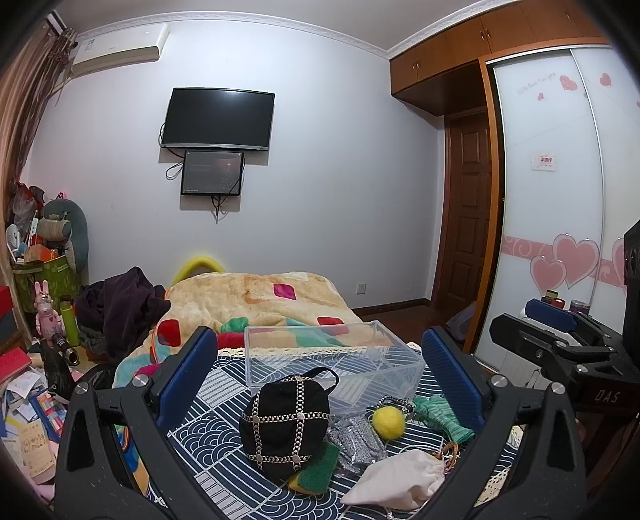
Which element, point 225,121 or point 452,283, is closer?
point 225,121

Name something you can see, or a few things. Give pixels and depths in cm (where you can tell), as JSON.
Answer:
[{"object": "green bin", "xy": [48, 276]}, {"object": "orange blanket", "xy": [256, 300], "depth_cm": 81.2}, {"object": "yellow ball", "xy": [389, 423], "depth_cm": 23.9}, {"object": "silver glitter pouch", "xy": [360, 438], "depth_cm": 22.9}, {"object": "black chained bag", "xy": [286, 424], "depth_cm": 20.1}, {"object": "blue patterned cloth", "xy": [208, 432], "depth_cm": 22.8}]

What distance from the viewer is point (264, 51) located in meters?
1.331

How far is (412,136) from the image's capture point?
6.573 feet

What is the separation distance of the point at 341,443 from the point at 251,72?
6.515 ft

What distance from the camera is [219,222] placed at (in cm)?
150.9

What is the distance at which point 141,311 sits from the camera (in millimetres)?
603

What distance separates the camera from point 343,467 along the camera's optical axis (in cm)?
19.5

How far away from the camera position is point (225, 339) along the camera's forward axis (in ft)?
1.849

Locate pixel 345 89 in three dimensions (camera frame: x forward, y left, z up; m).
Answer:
(1.654, -0.204, 1.385)

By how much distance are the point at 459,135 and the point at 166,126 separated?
2482 mm

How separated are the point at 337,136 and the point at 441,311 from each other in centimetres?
189.1

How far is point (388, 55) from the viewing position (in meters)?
1.696

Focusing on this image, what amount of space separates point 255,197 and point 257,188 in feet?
0.198

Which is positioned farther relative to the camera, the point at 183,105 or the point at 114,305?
the point at 183,105

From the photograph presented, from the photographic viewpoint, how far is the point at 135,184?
121.0 centimetres

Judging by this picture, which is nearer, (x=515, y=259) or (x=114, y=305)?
(x=114, y=305)

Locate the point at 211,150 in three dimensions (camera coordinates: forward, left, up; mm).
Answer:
(1328, 679, 678)
